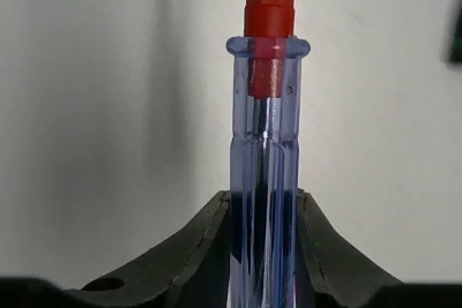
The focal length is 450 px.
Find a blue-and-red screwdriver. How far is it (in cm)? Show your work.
Position in the image: (268, 53)
Edge pixels: (233, 106), (298, 106)
Size in pixels = 298 − 233 = 65 px
Physical size ≈ 1.9 cm
Depth = focal length × physical size / size in pixels = 450 × 1.9 / 65 = 13.2 cm
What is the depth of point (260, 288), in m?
0.134
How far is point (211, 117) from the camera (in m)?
0.282
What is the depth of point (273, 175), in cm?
12.9
